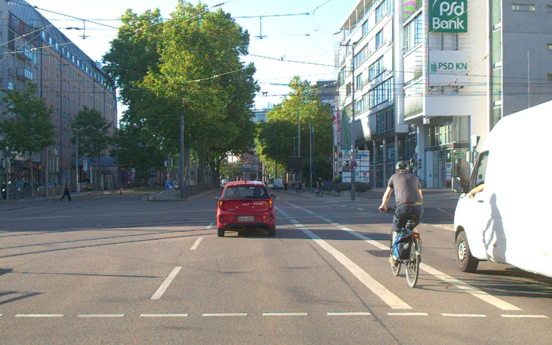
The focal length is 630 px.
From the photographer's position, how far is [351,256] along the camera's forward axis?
12.0m

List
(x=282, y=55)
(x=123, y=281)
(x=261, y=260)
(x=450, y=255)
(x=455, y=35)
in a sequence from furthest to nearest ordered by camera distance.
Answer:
(x=455, y=35) > (x=282, y=55) > (x=450, y=255) > (x=261, y=260) > (x=123, y=281)

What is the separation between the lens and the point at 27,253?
13162mm

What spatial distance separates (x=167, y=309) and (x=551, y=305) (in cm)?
456

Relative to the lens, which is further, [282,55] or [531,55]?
[531,55]

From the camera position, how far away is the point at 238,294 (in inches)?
315

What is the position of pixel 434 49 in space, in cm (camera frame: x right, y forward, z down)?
(1435, 5759, -1061)

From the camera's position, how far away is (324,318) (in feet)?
22.2

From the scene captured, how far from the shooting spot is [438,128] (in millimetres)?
62240

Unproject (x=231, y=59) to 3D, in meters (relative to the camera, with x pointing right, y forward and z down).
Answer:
(-5.15, 72.98, -12.48)

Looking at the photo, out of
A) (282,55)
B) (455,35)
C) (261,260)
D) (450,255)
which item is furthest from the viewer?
(455,35)

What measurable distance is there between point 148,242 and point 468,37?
49643 millimetres

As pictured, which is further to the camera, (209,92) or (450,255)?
(209,92)

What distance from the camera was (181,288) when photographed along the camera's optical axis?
855 centimetres

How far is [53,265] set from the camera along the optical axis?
35.1 feet

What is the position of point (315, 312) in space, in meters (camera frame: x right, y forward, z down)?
(0.43, 7.00, 1.48)

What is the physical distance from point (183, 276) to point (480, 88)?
53.6 metres

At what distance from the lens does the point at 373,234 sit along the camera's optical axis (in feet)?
56.2

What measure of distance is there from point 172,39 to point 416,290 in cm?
4995

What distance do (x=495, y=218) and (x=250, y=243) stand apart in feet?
20.7

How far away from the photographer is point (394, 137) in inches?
2873

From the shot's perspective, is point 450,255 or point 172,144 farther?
point 172,144

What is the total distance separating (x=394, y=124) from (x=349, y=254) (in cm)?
6150
